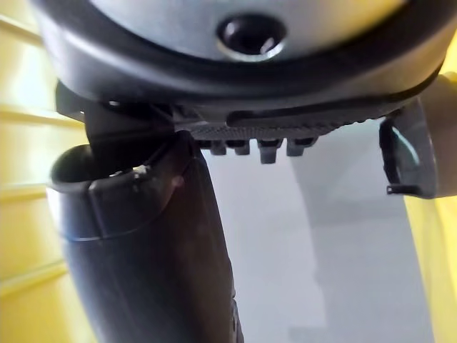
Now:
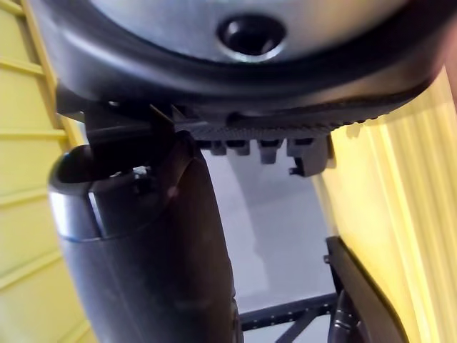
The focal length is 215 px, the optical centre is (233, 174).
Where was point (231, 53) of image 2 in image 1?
moved
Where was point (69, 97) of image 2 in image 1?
on the gripper
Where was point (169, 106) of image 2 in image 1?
on the gripper
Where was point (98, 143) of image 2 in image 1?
on the gripper
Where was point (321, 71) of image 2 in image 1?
on the gripper
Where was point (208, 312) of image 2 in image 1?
on the gripper
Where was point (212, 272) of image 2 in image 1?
on the gripper
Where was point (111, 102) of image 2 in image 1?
on the gripper
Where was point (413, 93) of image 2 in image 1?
on the gripper
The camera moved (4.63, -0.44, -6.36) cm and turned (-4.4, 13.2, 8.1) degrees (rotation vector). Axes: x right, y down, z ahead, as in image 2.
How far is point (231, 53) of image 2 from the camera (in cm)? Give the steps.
Match in image 1: it moved, so can't triangulate
Depth by eye ≈ 5.3 cm
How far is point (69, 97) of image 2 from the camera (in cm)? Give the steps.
Match in image 1: it moves with the camera, so can't triangulate
Depth by eye ≈ 6.6 cm
